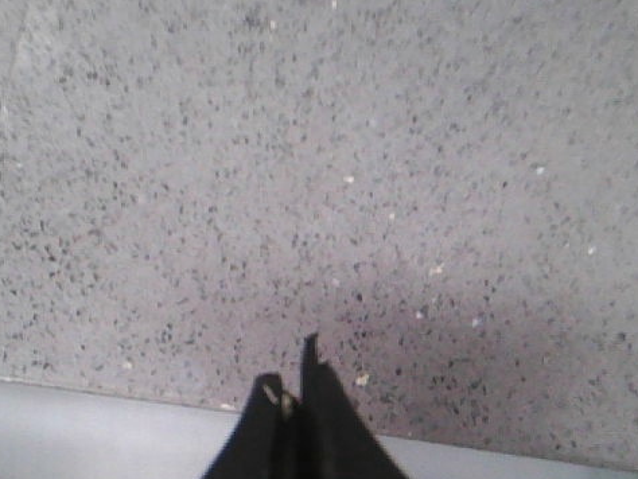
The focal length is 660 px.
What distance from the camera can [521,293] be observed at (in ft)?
0.791

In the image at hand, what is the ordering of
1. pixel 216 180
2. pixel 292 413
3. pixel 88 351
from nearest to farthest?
pixel 292 413
pixel 88 351
pixel 216 180

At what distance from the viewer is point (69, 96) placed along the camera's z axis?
23.9 centimetres

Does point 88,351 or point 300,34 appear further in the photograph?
point 300,34

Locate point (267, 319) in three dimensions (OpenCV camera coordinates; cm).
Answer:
(-1.8, 2.8, 22.8)

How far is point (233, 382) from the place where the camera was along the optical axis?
0.221 metres

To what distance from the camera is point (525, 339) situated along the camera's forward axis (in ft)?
0.777

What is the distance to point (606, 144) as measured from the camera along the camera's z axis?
26.1 centimetres

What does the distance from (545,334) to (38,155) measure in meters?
0.190

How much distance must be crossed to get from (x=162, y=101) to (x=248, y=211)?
0.173 feet

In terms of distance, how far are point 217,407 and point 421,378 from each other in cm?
7.0

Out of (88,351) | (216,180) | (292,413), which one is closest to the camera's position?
(292,413)

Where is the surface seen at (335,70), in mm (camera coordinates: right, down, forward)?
(6, -65, 255)

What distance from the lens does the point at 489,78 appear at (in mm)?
262

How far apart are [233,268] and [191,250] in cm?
1.6

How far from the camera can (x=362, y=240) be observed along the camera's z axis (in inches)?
9.41

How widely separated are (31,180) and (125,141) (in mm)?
35

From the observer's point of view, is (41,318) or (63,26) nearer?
(41,318)

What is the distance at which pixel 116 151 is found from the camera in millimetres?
236

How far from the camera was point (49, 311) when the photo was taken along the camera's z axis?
219 millimetres

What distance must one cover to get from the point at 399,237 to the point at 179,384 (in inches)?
3.64

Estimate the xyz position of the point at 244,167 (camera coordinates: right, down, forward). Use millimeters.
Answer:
(-27, -26, 241)
